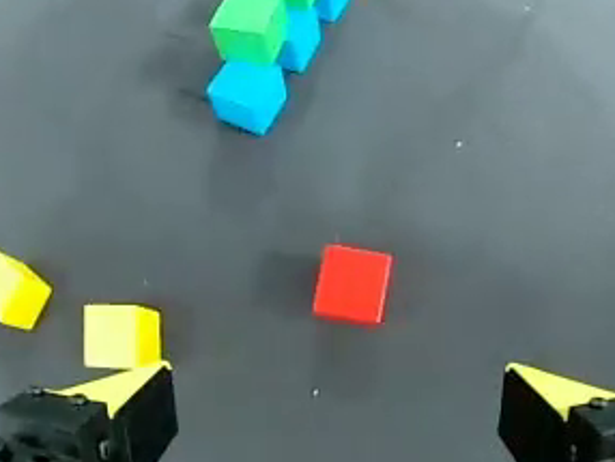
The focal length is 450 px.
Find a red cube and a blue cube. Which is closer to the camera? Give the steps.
Red cube: pixel (351, 286), depth ≈ 19.2 cm
Blue cube: pixel (246, 93), depth ≈ 22.7 cm
Comparison: 19.2 < 22.7
Closer: red cube
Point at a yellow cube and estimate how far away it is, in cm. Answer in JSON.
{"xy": [11, 293], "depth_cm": 19.3}
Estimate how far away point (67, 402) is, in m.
0.067
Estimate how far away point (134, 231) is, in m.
0.233
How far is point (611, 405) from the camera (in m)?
0.069
